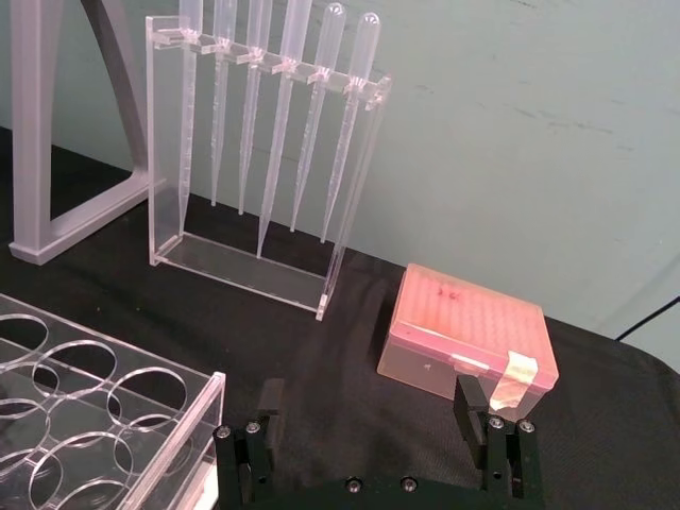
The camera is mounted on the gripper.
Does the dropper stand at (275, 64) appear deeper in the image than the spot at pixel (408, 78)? no
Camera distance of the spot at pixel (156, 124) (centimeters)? Roughly 29.3 cm from the viewpoint.
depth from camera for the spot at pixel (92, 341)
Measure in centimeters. I'd say 19.1 cm.
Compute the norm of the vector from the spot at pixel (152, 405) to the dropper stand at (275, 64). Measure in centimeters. Best guess: 22.4 cm.
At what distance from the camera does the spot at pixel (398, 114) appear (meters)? Depth: 0.656 m.
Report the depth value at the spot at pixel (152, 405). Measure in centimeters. 24.6 cm or so.
